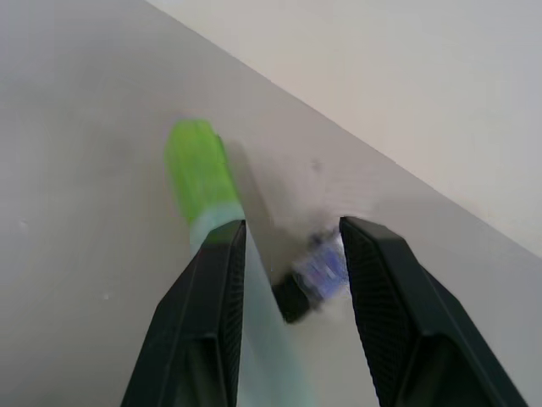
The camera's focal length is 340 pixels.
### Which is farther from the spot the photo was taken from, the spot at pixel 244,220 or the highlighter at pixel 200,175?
the highlighter at pixel 200,175

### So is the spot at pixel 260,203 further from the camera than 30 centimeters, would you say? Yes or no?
no

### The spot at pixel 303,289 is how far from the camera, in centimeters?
approx. 11.7 centimeters

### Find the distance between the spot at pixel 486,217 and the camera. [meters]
approx. 0.165 meters

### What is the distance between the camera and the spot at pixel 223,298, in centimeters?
approx. 6.3 centimeters

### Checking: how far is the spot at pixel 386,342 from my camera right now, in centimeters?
approx. 6.6 centimeters

